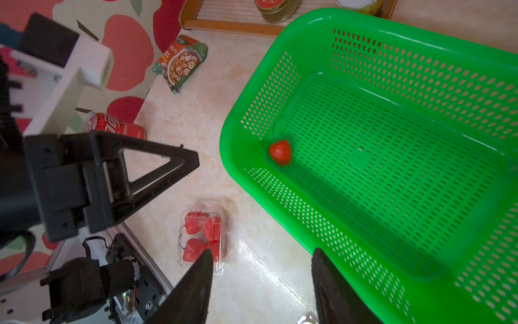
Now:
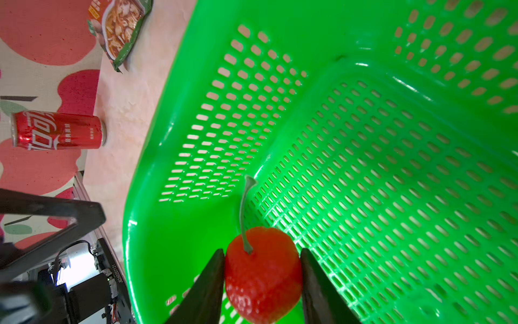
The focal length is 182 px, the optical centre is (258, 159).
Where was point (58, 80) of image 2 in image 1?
[111, 101]
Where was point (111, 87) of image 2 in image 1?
[158, 105]
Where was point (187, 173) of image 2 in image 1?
[258, 111]
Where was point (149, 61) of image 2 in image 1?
[200, 86]
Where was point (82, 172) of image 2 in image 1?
hidden
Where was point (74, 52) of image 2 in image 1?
[128, 84]
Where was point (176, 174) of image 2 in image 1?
[255, 109]
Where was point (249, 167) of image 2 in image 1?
[277, 123]
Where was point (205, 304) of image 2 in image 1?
on the gripper
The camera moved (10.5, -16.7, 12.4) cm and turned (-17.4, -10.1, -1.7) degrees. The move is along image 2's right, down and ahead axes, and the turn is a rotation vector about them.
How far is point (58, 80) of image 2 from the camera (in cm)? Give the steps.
Match in image 1: (111, 101)
Lens distortion: small, but non-square pixels can throw off triangulation
Depth ~ 38.8 cm
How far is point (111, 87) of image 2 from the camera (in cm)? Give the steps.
Match in image 1: (158, 105)
Lens distortion: small, but non-square pixels can throw off triangulation
Depth ~ 35.8 cm
